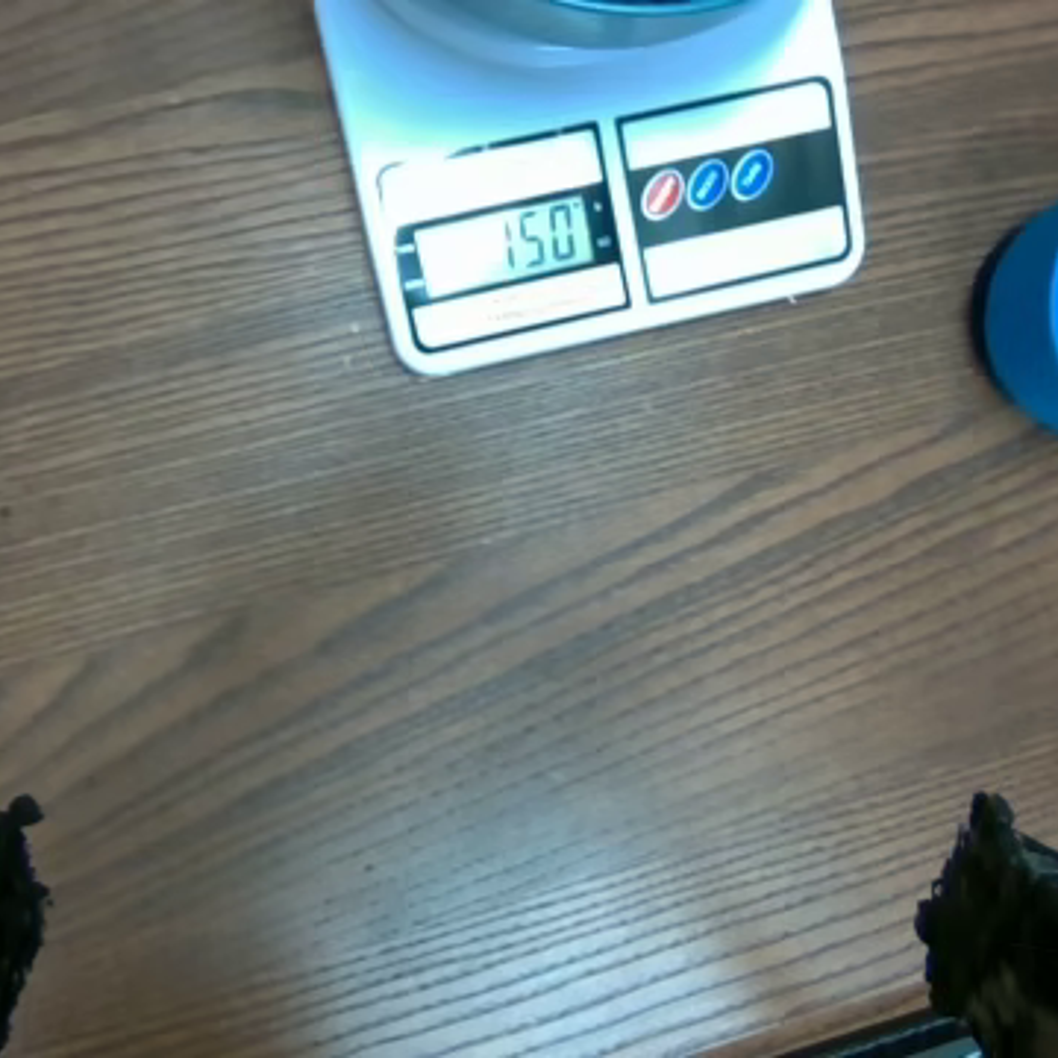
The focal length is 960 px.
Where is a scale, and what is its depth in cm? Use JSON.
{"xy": [609, 192], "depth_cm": 29.0}
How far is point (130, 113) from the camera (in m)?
0.29
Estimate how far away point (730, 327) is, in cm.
31.7
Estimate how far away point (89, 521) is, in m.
0.30
